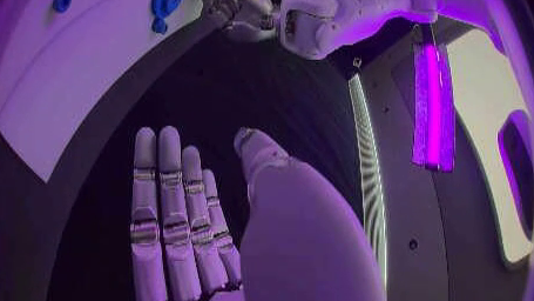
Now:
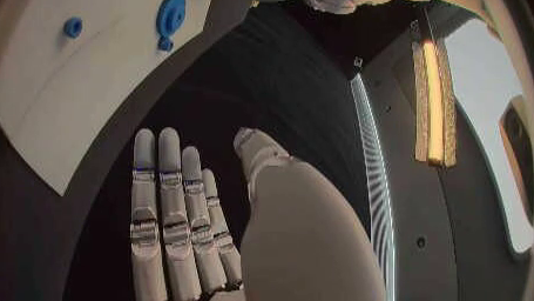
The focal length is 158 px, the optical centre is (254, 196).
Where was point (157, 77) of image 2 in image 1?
[151, 60]
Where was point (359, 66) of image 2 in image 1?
[358, 66]
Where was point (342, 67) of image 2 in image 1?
[340, 66]
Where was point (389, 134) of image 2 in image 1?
[384, 136]
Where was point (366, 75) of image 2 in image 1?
[365, 76]
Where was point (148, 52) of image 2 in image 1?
[142, 32]
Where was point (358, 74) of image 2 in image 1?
[356, 74]
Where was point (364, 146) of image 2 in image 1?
[359, 146]
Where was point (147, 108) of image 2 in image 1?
[139, 93]
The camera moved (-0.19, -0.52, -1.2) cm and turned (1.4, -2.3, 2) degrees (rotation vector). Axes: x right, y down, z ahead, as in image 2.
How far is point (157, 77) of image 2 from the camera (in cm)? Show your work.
Same point in image 1: (151, 60)
Lens distortion: too large to triangulate
Depth ≈ 26.0 cm
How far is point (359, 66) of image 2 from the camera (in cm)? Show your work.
Same point in image 1: (358, 66)
Lens distortion: too large to triangulate
Depth ≈ 209.9 cm
